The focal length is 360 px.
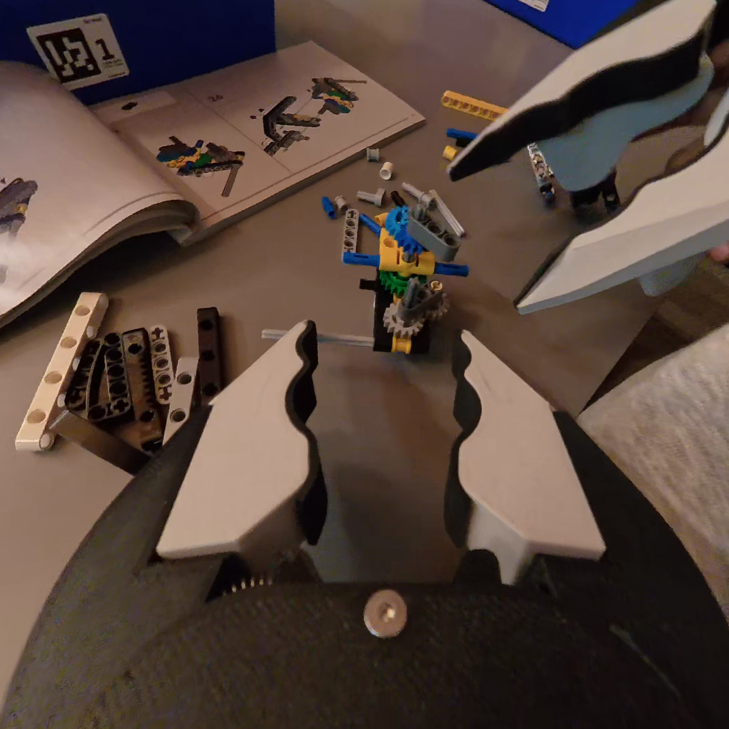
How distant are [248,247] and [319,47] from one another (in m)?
0.22

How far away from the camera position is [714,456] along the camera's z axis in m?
0.10

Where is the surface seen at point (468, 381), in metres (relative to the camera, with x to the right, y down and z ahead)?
(0.030, 0.005, 0.101)

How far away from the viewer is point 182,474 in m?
0.08

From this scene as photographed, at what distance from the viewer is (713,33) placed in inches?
4.84

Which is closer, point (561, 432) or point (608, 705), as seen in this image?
point (608, 705)

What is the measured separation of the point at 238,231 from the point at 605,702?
0.22m

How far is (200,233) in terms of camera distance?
198 mm

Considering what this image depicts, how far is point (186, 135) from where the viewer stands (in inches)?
9.14

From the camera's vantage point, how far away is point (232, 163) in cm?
22.4

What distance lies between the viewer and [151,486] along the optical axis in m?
0.07

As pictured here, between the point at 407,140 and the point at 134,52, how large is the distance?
0.569ft

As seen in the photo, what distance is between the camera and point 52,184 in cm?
17.5

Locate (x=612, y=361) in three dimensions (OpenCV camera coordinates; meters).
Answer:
(0.132, -0.002, 0.182)

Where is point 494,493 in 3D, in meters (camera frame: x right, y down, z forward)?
(0.026, 0.025, 0.069)

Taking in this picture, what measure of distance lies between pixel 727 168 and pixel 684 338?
151 millimetres

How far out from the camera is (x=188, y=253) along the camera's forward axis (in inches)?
7.71

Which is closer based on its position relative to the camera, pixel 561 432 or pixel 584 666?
pixel 584 666

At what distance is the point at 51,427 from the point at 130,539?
0.323 feet

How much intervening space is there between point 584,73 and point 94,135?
0.727 ft
